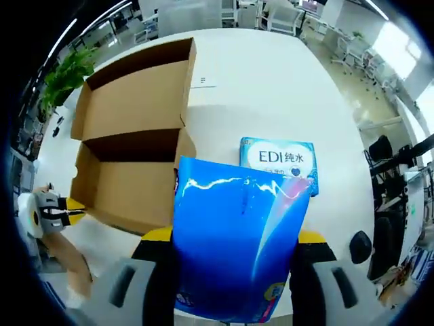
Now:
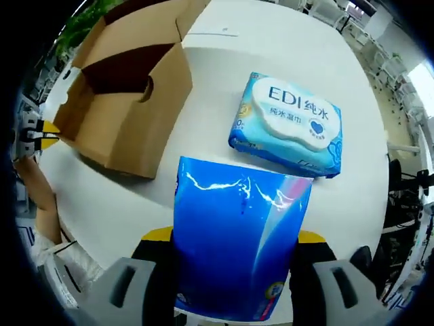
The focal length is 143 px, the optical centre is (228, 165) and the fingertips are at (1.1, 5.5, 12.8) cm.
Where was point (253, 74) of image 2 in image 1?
[244, 139]
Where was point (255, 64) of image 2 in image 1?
[241, 119]
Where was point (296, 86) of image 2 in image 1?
[276, 141]
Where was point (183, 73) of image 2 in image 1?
[191, 150]
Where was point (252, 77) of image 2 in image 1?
[244, 142]
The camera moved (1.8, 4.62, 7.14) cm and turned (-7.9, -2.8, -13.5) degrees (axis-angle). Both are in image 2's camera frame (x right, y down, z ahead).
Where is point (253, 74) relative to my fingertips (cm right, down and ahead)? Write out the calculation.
In image 1: (244, 139)
Lens distortion: too large to triangulate
Estimated depth ≈ 14.4 cm
Right of the camera ≈ 3.0 cm
Down from the camera ≈ -10.9 cm
From the fingertips = (right, down, depth) - fingertips = (3.0, -10.9, 14.4) - (1.1, 5.5, 12.8) = (1.9, -16.4, 1.6) cm
Between the fingers? no
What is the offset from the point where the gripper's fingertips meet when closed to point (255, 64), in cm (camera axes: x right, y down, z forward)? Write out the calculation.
In image 1: (241, 119)
Lens distortion: too large to triangulate
Estimated depth ≈ 20.9 cm
Right of the camera ≈ 4.8 cm
Down from the camera ≈ -18.3 cm
From the fingertips = (right, down, depth) - fingertips = (4.8, -18.3, 20.9) - (1.1, 5.5, 12.8) = (3.7, -23.8, 8.1) cm
Between the fingers? no
